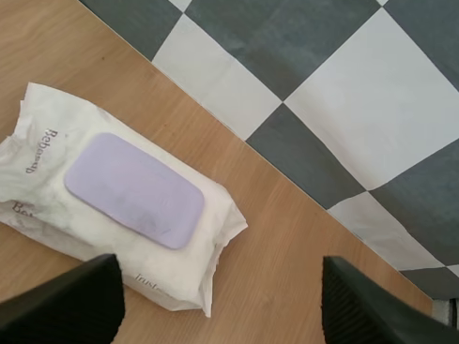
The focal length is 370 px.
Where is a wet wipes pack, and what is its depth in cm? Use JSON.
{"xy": [76, 181], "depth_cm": 27.6}
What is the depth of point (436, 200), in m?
0.430
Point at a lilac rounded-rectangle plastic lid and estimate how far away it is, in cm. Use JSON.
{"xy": [114, 176], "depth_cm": 29.4}
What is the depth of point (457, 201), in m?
0.418
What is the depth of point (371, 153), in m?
0.435
